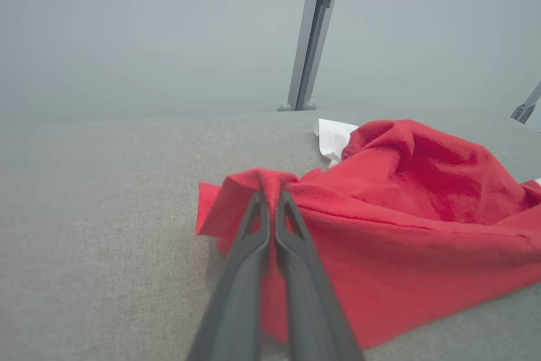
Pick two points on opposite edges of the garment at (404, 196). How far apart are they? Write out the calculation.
True size ≈ 16.2 cm
Opposite edges: (377, 120), (447, 314)
Size in pixels = sqrt((447 - 377)^2 + (314 - 120)^2) = 206 px
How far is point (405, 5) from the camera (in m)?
0.648
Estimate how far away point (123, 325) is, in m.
0.159
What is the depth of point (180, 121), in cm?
36.0
